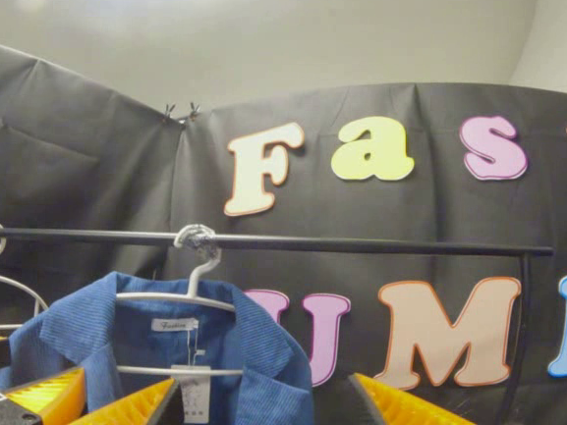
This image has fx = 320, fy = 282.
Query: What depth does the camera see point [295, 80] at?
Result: about 114.1 centimetres
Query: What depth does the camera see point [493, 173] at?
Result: about 71.1 centimetres
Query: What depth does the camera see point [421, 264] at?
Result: about 69.0 centimetres
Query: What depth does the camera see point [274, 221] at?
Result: about 89.1 centimetres
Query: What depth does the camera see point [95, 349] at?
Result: about 18.6 centimetres
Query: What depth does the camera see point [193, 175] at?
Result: about 110.1 centimetres
